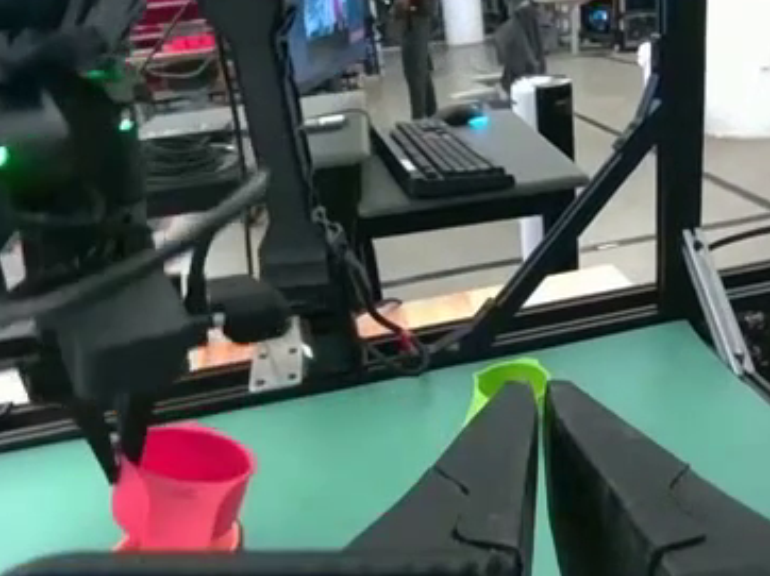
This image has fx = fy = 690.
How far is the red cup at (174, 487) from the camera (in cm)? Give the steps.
Physical size: about 7.0 cm
Opposite edges: (113, 487), (245, 487)
Size in pixels = 245 - 113 = 132 px
Depth = focal length * physical size / size in pixels = 690 * 7.0 / 132 = 36.6 cm
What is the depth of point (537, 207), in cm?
105.0
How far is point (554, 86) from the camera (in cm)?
184.8
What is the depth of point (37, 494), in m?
0.569
